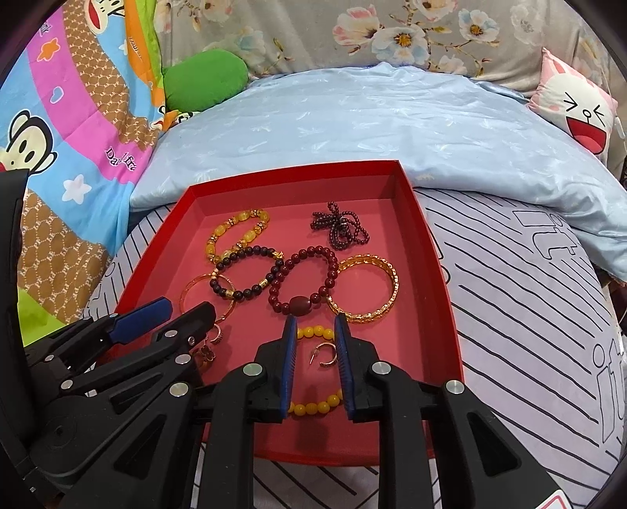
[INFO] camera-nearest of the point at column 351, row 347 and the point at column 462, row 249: point at column 351, row 347
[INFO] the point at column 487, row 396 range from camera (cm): 11
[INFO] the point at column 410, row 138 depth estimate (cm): 28
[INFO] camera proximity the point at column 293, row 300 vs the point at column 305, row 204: point at column 293, row 300
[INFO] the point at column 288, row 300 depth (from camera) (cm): 19
